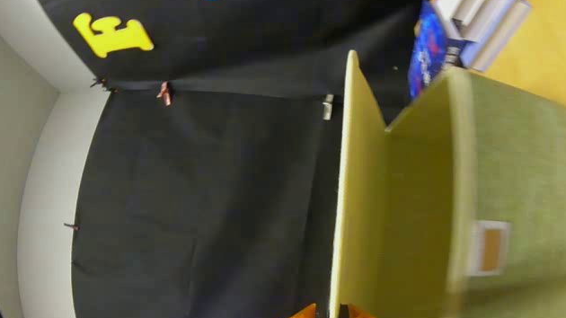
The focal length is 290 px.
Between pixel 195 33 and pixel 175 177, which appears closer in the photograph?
pixel 195 33

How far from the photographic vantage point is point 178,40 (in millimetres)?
1045

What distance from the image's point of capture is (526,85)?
0.275 meters

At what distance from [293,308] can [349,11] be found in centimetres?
110.2

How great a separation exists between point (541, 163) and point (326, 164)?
90.0cm

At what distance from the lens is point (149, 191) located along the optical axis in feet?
3.918

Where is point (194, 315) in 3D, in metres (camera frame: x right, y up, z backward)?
(-0.359, -0.644, -0.917)

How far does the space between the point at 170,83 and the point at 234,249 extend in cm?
96.7

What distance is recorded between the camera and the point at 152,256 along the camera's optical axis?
105.3cm

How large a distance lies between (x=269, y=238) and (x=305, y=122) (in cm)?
51.5

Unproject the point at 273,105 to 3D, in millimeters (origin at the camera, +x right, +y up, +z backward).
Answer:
(-44, 253, -1204)

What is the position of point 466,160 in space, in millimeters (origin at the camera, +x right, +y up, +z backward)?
(100, 1, -139)

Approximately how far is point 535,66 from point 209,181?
3.588 ft

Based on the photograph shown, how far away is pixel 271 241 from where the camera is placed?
3.214 ft

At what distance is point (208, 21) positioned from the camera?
91.5cm

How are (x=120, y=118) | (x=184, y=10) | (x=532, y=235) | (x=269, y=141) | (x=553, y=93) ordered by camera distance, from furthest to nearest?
(x=120, y=118) > (x=269, y=141) > (x=184, y=10) > (x=553, y=93) > (x=532, y=235)

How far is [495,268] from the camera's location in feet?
0.409

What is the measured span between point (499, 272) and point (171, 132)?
135.9 centimetres

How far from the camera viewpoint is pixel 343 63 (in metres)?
1.001

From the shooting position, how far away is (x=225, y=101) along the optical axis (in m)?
1.283

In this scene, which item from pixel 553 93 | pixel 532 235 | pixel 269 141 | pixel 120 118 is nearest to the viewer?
pixel 532 235

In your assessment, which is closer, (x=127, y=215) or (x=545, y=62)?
(x=545, y=62)

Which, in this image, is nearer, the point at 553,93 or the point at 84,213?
the point at 553,93
